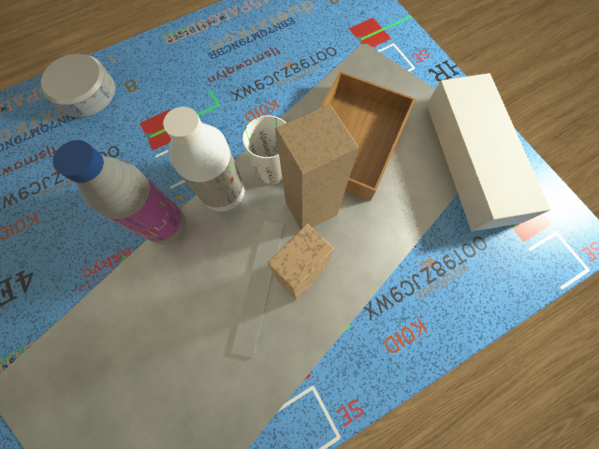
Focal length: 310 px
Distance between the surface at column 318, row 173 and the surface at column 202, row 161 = 115 mm
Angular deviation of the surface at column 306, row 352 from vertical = 90°
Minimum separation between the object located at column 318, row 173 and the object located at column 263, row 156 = 24 mm
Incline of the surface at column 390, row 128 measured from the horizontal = 0°
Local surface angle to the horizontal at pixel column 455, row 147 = 90°
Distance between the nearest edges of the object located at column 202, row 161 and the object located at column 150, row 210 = 27 mm
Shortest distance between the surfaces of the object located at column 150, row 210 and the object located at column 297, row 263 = 134 mm
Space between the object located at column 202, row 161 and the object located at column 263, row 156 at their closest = 16 mm
